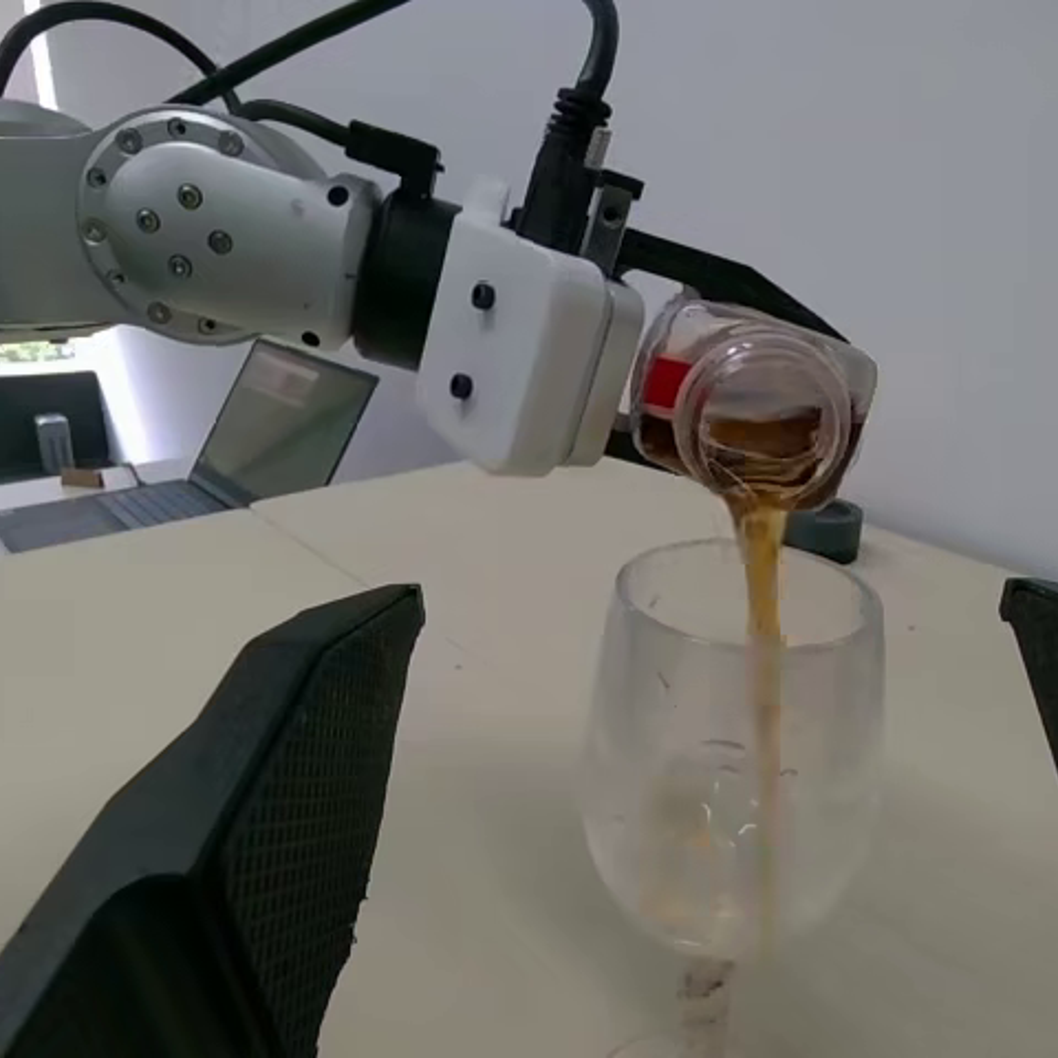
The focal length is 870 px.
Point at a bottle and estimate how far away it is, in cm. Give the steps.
Position in the image: (739, 375)
Opposite edges: (636, 368), (856, 446)
Size in the image = √((856 − 636)² + (446 − 368)²) = 233 px
Physical size ≈ 4.9 cm
Depth = focal length × physical size ÷ size in the image = 870 × 4.9 ÷ 233 = 18.3 cm
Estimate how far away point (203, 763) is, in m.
0.063
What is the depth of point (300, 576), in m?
0.608
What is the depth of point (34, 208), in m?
0.209
